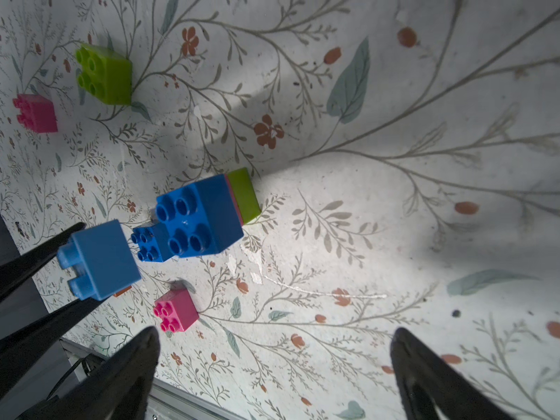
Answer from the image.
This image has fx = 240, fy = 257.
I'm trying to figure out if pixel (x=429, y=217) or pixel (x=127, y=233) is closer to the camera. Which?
Pixel (x=429, y=217)

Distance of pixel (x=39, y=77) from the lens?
10.0 inches

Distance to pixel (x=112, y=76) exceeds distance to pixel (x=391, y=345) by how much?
2.9 inches

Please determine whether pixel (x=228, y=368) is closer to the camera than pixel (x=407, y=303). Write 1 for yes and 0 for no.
0

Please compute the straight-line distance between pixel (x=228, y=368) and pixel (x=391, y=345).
7.8 inches

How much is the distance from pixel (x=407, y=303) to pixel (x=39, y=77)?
15.9 inches

